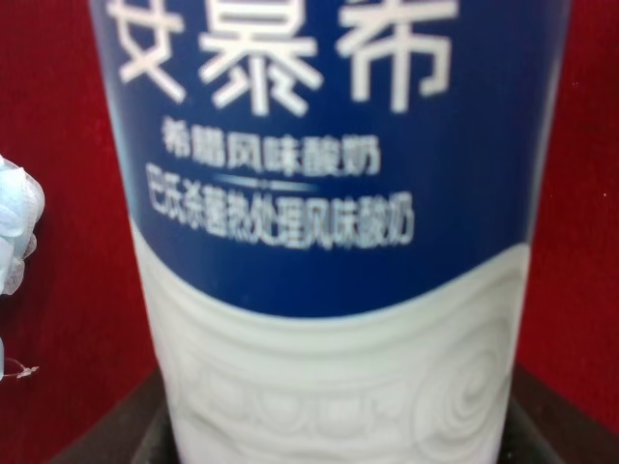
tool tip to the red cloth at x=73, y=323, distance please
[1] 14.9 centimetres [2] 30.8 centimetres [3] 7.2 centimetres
2
